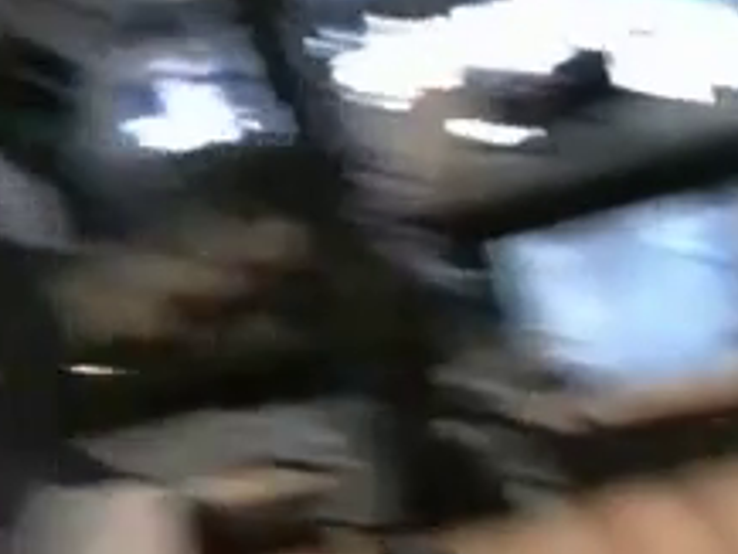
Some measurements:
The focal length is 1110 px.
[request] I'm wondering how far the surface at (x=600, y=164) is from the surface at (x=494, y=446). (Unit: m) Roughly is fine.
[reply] Approximately 0.42 metres.
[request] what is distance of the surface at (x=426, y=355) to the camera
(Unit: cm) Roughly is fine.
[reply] The camera is 66 centimetres from the surface at (x=426, y=355).
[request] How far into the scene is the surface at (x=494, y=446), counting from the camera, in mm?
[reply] Its depth is about 676 millimetres.
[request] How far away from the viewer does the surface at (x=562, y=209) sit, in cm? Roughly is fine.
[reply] It's about 101 centimetres away.
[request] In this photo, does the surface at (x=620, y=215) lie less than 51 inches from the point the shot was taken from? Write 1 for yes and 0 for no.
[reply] 1
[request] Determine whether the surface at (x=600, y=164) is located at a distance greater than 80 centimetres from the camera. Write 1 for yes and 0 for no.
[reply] 1
